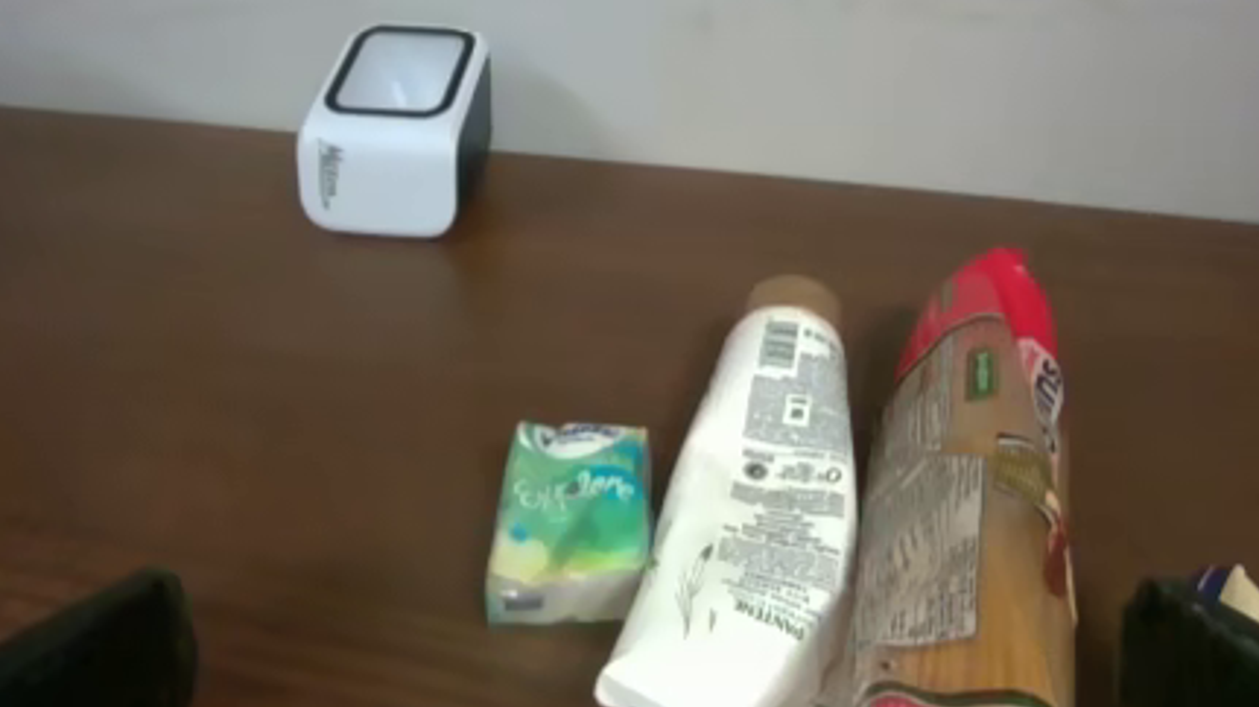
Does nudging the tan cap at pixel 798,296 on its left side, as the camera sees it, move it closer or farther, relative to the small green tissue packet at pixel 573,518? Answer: Farther
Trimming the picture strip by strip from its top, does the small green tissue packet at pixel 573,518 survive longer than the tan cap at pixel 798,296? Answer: Yes
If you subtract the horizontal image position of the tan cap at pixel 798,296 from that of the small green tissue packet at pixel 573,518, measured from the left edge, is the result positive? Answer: No
